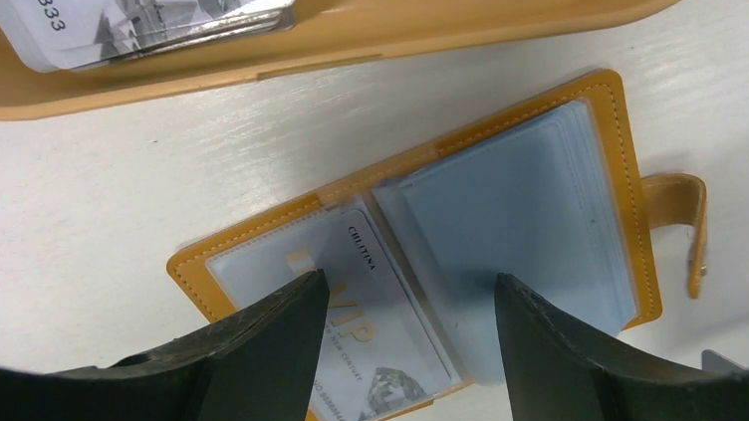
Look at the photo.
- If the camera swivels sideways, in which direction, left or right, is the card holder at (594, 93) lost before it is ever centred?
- Left.
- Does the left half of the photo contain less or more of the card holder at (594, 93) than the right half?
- Less.
